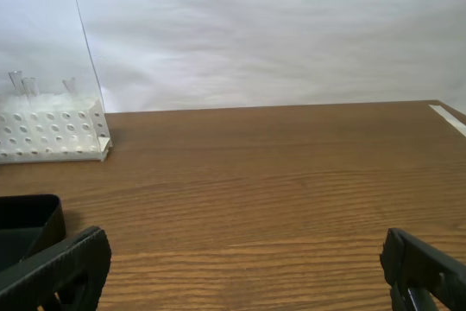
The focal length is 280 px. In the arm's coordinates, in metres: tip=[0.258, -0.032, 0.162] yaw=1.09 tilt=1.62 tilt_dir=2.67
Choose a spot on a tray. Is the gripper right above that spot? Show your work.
Tray: at (13, 219)
Spot straight below the gripper: below the picture
Error right in the picture ≈ -0.279 m
Error up in the picture ≈ 0.150 m
Picture right, in the arm's axes = (cos(yaw), sin(yaw)) = (cos(1.09), sin(1.09)) = (0.462, 0.887)
Picture up, in the arm's axes = (-sin(yaw), cos(yaw)) = (-0.887, 0.462)
Move = error right × picture right + error up × picture up = -0.279 × (0.462, 0.887) + 0.150 × (-0.887, 0.462) = (-0.262, -0.178) m
Target = tip + move = (0.258, -0.032) + (-0.262, -0.178) = (-0.004, -0.210) m
Distance to move = √((-0.262)² + (-0.178)²) = 0.317 m
Lined up (within 0.02 m)? 0.317 ≥ 0.02, so no
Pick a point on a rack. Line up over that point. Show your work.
Rack: at (44, 130)
Spot straight below the gripper: below the picture
Error right in the picture ≈ -0.316 m
Error up in the picture ≈ 0.282 m
Picture right, in the arm's axes = (cos(yaw), sin(yaw)) = (cos(1.09), sin(1.09)) = (0.462, 0.887)
Picture up, in the arm's axes = (-sin(yaw), cos(yaw)) = (-0.887, 0.462)
Move = error right × picture right + error up × picture up = -0.316 × (0.462, 0.887) + 0.282 × (-0.887, 0.462) = (-0.396, -0.150) m
Target = tip + move = (0.258, -0.032) + (-0.396, -0.150) = (-0.138, -0.182) m
Distance to move = √((-0.396)² + (-0.150)²) = 0.423 m
Lined up before the move (within 0.02 m)? 0.423 ≥ 0.02, so no
